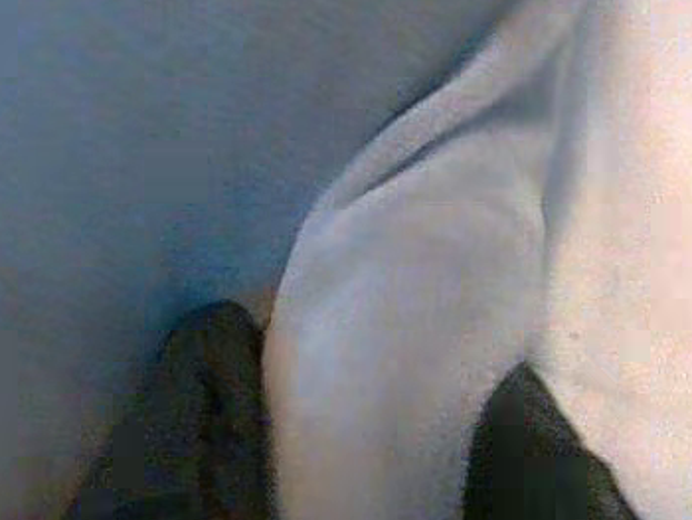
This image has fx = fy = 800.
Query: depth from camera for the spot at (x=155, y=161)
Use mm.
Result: about 85 millimeters
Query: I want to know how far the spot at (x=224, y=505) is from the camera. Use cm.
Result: about 5.9 centimeters
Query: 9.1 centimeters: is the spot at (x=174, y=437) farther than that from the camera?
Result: no
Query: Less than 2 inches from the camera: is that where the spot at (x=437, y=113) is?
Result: no
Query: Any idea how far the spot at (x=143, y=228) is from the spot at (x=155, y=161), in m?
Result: about 0.007 meters
